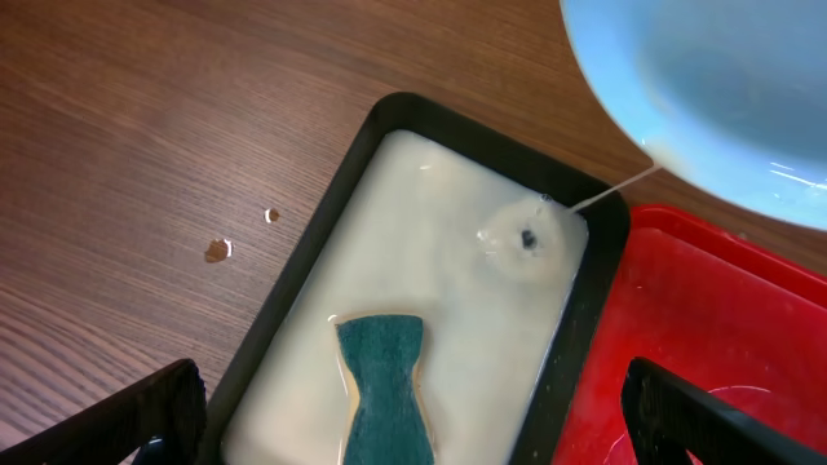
**How far sideways must you move the gripper to be aligned with the green-faced yellow sponge located at x=380, y=337? I need it in cm. Positive means left.**
+2.0

**please estimate depth for the small black-rimmed tray located at x=406, y=111
I need it in cm.**
29.4

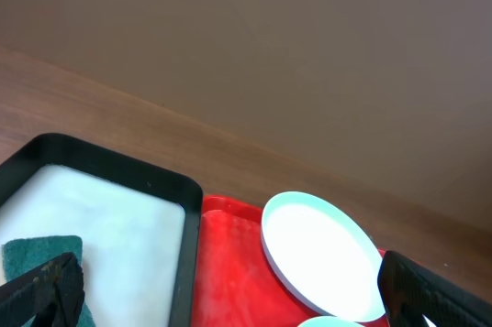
**How far sideways must you move the gripper to be aligned with the sponge located at x=25, y=253? I need it in cm. Positive means left.**
+15.0

**please estimate depth for the white plate located at x=323, y=255
I need it in cm.**
40.1

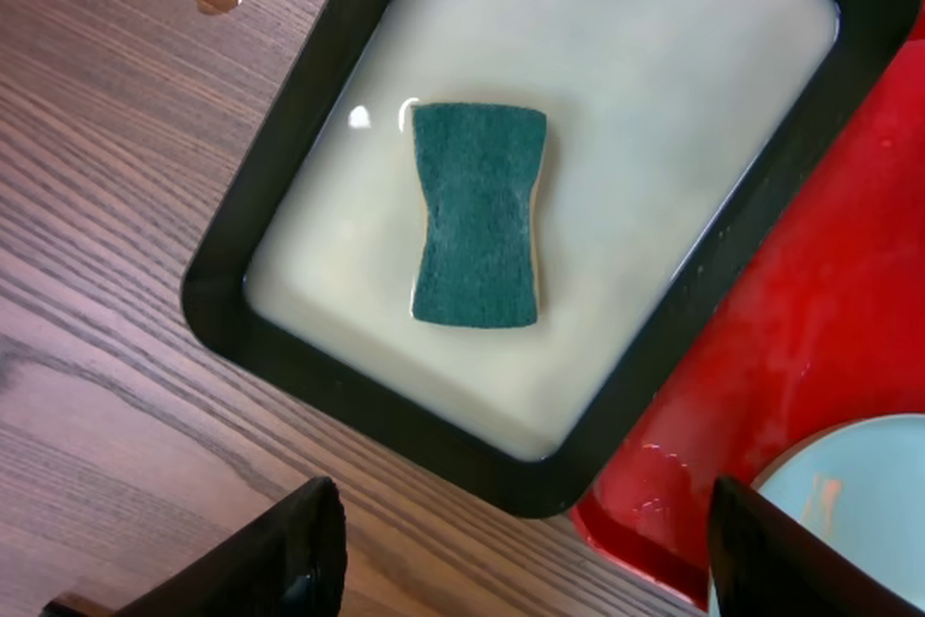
**How far sideways must you move the gripper to be aligned with the sponge located at x=478, y=139? I need it in cm. Count left as positive.**
+1.9

**please estimate depth for the small black-rimmed tray located at x=699, y=93
I need it in cm.**
24.4

